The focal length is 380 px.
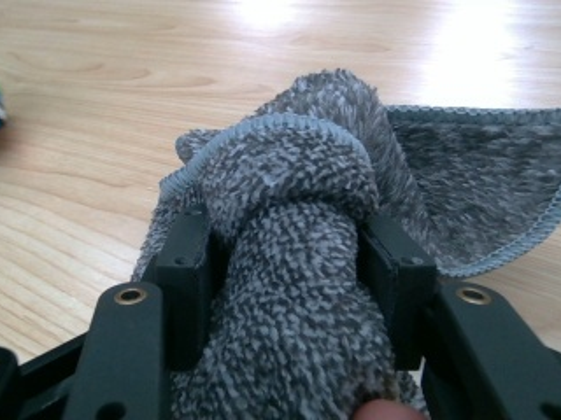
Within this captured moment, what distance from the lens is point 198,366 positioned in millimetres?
72

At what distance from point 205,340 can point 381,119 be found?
7.5 centimetres

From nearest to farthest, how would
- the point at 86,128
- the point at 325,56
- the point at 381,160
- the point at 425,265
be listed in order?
the point at 425,265, the point at 381,160, the point at 86,128, the point at 325,56

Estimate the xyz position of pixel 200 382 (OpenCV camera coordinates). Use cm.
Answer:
(-1.5, 3.2, 6.9)

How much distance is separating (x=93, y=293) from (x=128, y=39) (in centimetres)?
22.0

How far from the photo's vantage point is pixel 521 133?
4.89 inches

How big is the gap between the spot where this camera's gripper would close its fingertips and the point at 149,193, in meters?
0.093

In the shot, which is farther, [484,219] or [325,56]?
[325,56]

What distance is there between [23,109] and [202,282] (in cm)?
23.8

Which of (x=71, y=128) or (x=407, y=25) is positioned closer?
(x=71, y=128)

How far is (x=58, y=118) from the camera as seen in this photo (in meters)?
0.226

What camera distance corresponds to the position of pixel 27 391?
0.058m

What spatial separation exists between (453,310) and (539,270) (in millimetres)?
98

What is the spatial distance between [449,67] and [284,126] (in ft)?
0.592

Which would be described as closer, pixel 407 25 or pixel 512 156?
pixel 512 156

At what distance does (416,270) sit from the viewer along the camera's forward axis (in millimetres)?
73

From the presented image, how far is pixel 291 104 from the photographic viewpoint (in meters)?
0.095

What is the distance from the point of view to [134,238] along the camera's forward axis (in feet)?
0.534

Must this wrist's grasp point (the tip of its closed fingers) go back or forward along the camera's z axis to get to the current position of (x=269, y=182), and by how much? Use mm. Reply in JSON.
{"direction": "back", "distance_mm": 32}

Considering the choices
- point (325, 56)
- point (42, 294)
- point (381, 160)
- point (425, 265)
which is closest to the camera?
point (425, 265)

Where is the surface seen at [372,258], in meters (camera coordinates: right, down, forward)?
(0.019, 0.010, 0.081)

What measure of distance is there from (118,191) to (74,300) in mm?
58

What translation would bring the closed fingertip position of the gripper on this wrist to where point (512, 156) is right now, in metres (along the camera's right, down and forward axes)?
(0.074, -0.026, 0.014)

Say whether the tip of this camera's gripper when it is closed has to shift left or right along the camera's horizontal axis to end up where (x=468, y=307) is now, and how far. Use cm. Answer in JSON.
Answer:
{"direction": "right", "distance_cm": 3.3}

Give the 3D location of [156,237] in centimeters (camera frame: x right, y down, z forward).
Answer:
(-3.4, 0.7, 10.2)

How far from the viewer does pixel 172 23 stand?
0.295m

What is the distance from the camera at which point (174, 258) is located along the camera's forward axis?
0.072m
